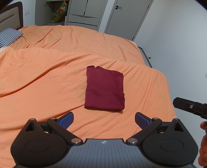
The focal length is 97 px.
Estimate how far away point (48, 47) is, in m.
0.762
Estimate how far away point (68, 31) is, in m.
1.045
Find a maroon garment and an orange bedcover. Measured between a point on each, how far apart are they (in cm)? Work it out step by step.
Maroon garment: pixel (104, 89), depth ≈ 49.5 cm
Orange bedcover: pixel (45, 77), depth ≈ 44.6 cm
Difference in the image plane ≈ 32.7 cm
Depth difference = 49.5 − 44.6 = 4.9 cm
Total distance = √(difference in the image plane² + depth difference²) = √(32.7² + 4.9²) = 33.1 cm
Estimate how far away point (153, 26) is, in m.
1.979
